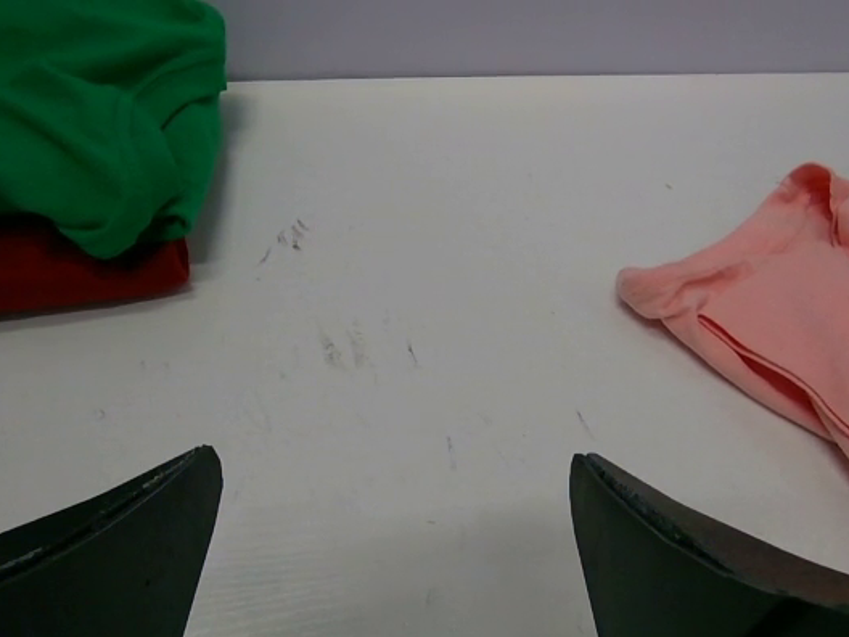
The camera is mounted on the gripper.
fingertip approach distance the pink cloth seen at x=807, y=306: 158 millimetres.
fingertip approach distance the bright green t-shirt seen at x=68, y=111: 201 millimetres.
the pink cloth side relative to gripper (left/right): Right.
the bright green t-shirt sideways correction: Left: 159 millimetres.
